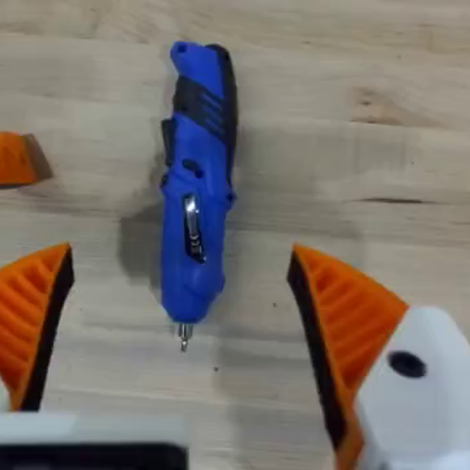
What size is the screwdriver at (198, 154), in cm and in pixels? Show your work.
Real size ≈ 20.4 cm
Edges: (192, 325), (202, 45)
Size in pixels = √((202 - 192)² + (325 - 45)²) = 280 px
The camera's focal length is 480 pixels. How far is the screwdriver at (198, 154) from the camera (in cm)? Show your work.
Depth = focal length · real size / size in pixels = 480 · 20.4 / 280 = 35.0 cm
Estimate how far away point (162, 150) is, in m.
0.38
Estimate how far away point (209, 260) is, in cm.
34.6
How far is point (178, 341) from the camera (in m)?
0.40
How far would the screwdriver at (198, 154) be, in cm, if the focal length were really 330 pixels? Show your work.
Depth = focal length · real size / size in pixels = 330 · 20.4 / 280 = 24.0 cm
